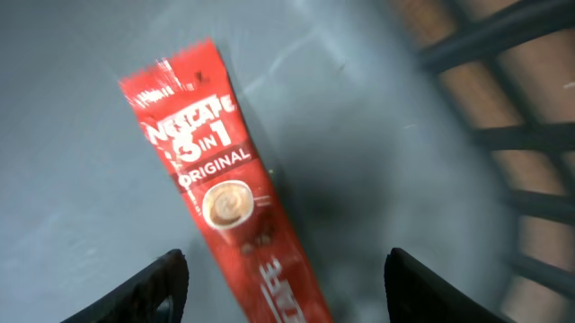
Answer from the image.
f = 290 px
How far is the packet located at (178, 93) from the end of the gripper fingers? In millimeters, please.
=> 69
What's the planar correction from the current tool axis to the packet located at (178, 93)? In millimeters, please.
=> 38 left / 49 up
